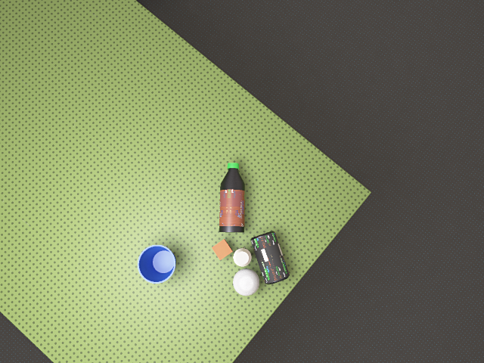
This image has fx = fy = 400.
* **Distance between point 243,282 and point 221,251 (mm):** 95 mm
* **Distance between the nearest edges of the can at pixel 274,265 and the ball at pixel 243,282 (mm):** 10 mm
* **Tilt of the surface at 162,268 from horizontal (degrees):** 1 deg
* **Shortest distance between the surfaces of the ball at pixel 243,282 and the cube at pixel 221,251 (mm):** 49 mm
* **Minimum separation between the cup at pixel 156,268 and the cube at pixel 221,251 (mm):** 94 mm
